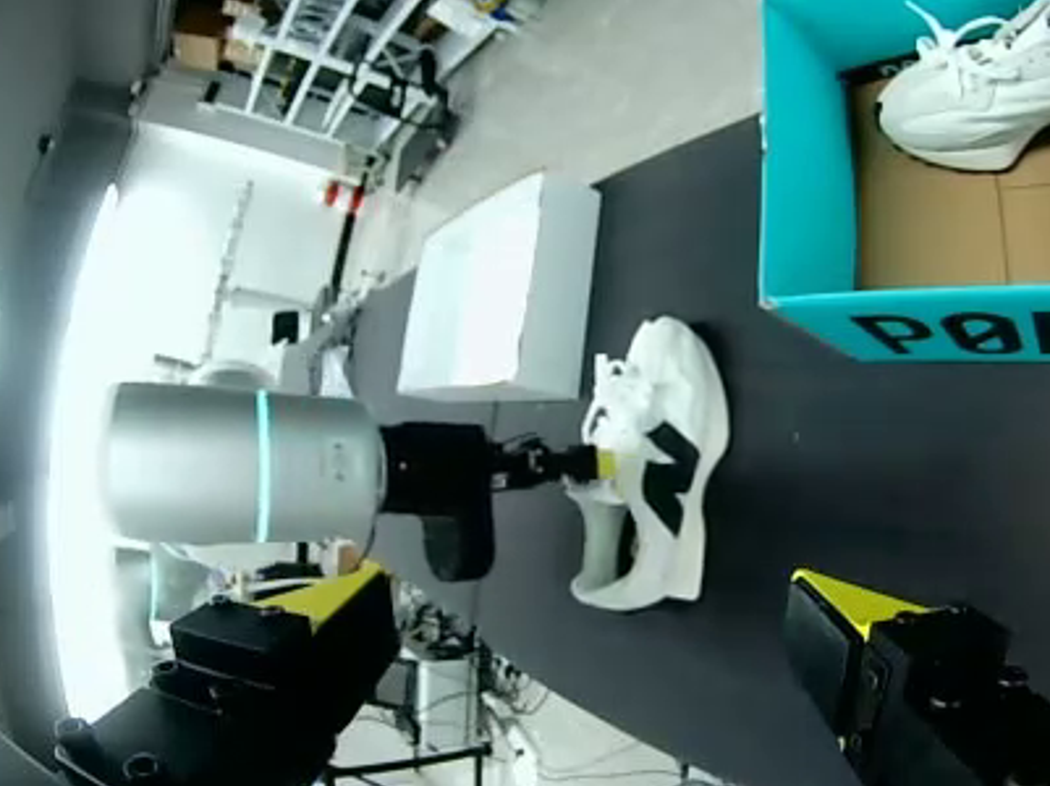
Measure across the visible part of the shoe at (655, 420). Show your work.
Actual span ≈ 28.1 cm
Edge pixels: (620, 608), (674, 320)
Span in the image = √((674 - 620)² + (608 - 320)²) = 293 px
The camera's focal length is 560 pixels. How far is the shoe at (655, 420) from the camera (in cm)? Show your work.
Depth = focal length · actual span / span in the image = 560 · 28.1 / 293 = 53.7 cm
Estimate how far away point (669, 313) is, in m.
0.614
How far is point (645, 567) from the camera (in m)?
0.474
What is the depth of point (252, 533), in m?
0.274
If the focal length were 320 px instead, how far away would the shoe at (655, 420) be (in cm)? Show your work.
Depth = focal length · actual span / span in the image = 320 · 28.1 / 293 = 30.7 cm
